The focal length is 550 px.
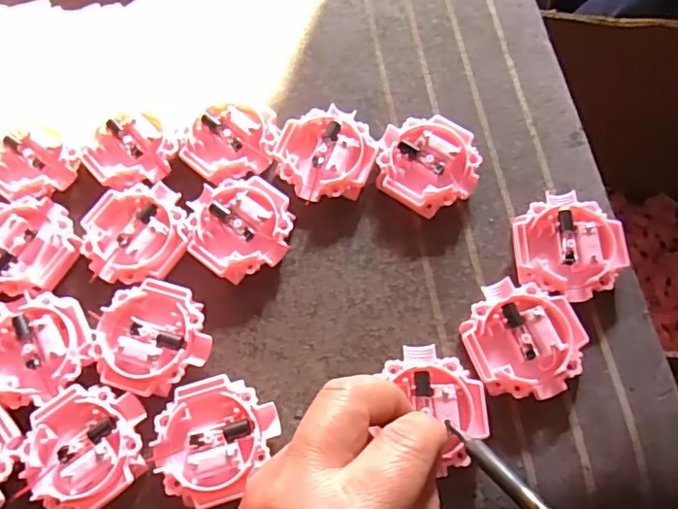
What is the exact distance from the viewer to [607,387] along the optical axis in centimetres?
25.7

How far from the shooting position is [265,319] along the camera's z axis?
277mm

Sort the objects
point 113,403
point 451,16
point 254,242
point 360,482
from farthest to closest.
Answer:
point 451,16, point 254,242, point 113,403, point 360,482

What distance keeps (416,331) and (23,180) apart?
22.3 centimetres

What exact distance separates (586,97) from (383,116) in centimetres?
71.6

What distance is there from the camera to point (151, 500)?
24.8 centimetres

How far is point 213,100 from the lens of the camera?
0.31 meters

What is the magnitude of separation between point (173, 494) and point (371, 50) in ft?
0.86

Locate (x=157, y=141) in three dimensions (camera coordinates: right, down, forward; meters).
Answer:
(-0.098, -0.061, 0.300)

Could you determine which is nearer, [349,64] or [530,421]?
[530,421]

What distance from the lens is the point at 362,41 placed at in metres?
0.34

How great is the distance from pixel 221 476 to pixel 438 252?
148mm

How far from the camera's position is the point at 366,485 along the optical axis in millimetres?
182

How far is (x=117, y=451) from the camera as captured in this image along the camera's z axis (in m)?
0.24

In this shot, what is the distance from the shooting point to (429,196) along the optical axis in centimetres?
28.5

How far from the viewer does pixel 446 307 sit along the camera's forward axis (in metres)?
0.28

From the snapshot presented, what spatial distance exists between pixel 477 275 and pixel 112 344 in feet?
0.59

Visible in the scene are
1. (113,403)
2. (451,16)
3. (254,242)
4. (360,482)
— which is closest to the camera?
(360,482)

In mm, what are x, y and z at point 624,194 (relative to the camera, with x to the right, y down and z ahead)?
(460, -96, 892)

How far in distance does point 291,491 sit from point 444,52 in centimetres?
26.2

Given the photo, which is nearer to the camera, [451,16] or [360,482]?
[360,482]

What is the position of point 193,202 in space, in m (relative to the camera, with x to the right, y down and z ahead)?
(-0.076, -0.027, 0.289)

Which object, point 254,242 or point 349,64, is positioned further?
point 349,64
